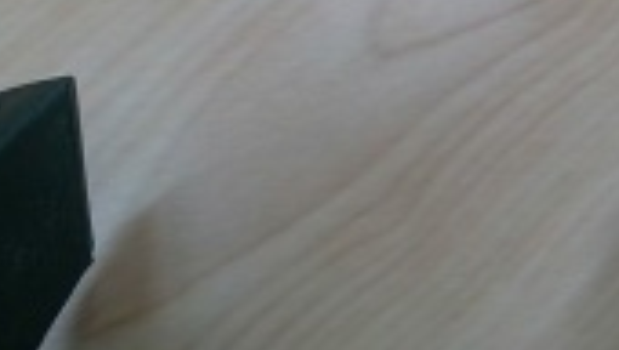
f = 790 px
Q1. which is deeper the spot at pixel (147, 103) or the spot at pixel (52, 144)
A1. the spot at pixel (147, 103)

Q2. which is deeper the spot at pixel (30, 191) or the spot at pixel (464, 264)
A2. the spot at pixel (464, 264)

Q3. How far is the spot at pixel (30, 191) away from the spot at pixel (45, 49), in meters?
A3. about 0.044 m

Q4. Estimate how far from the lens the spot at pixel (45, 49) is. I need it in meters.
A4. about 0.119 m

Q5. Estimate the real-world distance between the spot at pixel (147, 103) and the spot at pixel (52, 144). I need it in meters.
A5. about 0.032 m

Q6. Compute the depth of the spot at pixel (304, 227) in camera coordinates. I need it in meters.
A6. about 0.109 m

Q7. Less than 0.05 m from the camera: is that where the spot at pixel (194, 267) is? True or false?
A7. false

